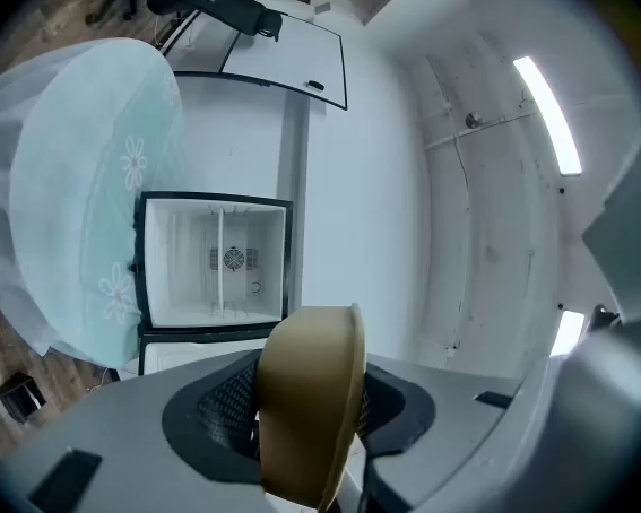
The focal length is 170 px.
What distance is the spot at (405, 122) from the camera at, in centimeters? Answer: 161 cm
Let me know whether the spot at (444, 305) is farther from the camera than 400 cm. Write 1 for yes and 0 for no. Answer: 0
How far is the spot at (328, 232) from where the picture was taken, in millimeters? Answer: 1178 mm
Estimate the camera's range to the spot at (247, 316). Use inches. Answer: 20 in
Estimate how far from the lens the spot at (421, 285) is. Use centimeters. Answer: 176 cm
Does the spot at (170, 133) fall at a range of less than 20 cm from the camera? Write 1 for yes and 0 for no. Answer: 0
